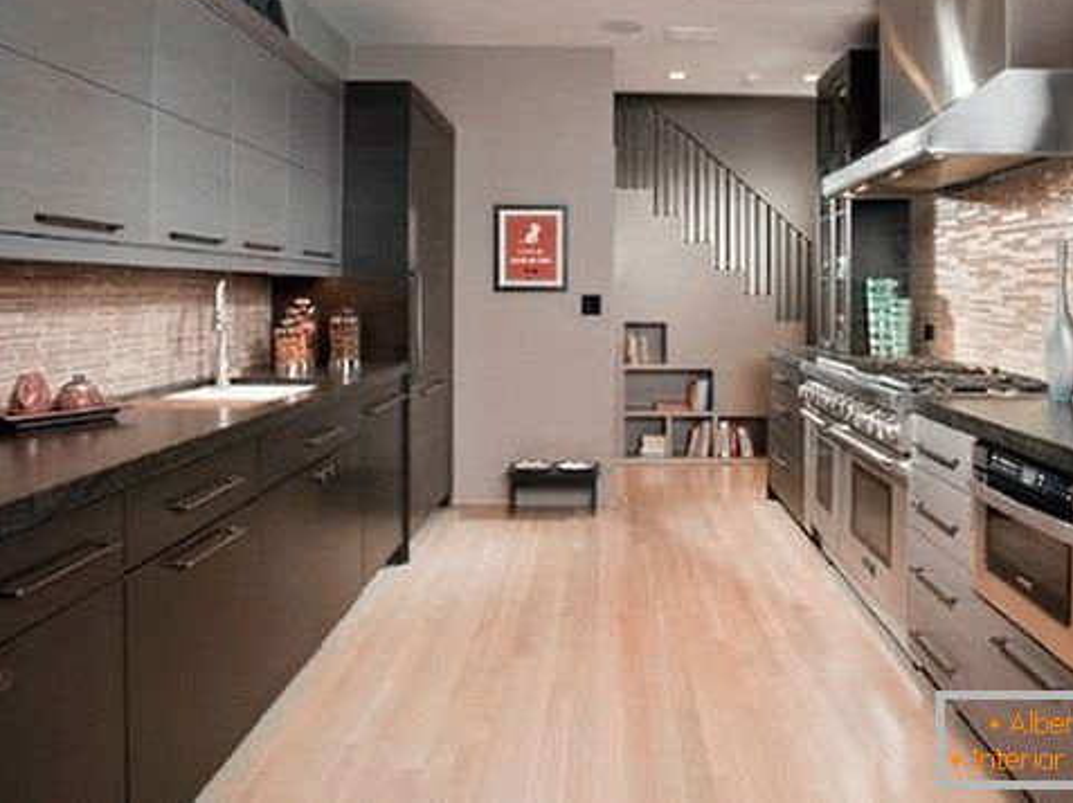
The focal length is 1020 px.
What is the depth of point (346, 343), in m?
4.711
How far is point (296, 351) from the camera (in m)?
4.475
